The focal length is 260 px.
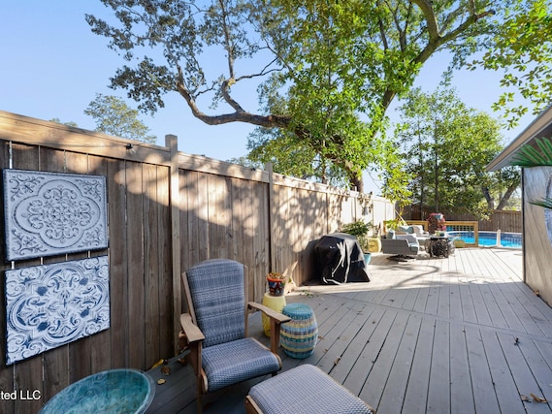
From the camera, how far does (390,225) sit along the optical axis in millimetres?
7947

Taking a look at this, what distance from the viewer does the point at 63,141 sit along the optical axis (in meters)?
1.71

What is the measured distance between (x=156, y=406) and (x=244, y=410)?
62 cm

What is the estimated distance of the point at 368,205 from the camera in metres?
8.59

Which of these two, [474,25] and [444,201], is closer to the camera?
[474,25]

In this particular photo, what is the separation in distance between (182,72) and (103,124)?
42.6 ft

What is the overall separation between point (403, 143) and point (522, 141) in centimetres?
1374

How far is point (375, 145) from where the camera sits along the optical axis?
6.34 meters

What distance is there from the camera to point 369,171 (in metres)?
6.86

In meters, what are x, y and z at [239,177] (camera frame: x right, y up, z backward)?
(-0.48, 0.37, -3.34)

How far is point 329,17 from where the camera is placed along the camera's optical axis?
5.64 metres

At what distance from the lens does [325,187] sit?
5.77 meters

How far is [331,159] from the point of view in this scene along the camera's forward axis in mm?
7084

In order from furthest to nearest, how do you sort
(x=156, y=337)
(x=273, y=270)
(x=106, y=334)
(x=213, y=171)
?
(x=273, y=270), (x=213, y=171), (x=156, y=337), (x=106, y=334)

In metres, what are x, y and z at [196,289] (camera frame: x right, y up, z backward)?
(-0.67, -0.69, -2.19)

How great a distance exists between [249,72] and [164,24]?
296cm

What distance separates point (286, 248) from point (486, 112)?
16415 mm

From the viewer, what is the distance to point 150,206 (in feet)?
7.54

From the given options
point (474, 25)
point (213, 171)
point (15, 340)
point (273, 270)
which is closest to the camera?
point (15, 340)

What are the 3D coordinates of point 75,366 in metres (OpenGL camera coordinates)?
(-1.37, -1.09, -1.75)

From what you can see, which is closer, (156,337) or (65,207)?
(65,207)

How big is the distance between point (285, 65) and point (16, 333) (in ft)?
26.5

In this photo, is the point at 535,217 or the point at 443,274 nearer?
the point at 535,217
